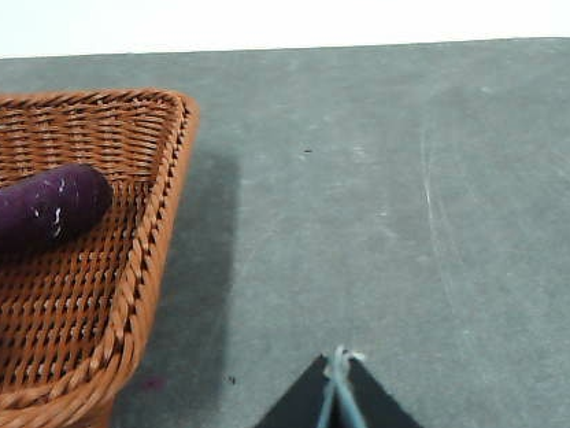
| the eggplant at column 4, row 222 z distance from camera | 0.312 m. |
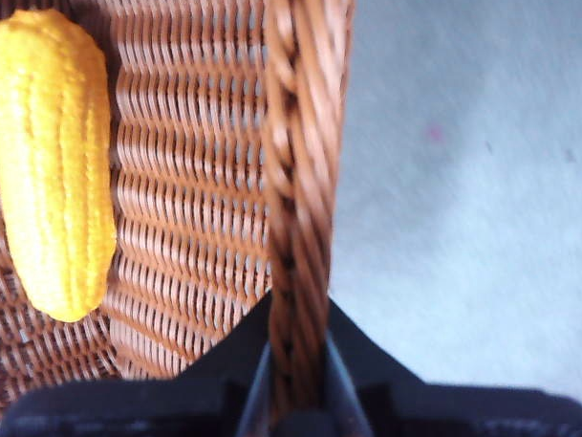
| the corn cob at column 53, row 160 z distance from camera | 0.185 m. |
